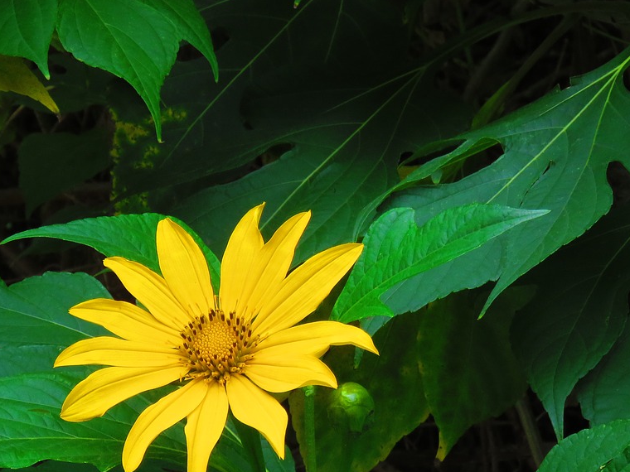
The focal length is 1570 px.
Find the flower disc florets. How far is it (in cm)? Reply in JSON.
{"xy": [216, 344], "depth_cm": 53.9}
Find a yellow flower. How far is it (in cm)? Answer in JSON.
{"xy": [210, 338], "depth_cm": 54.0}
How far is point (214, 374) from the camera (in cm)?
53.4
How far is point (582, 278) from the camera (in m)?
0.640
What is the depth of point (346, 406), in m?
0.530
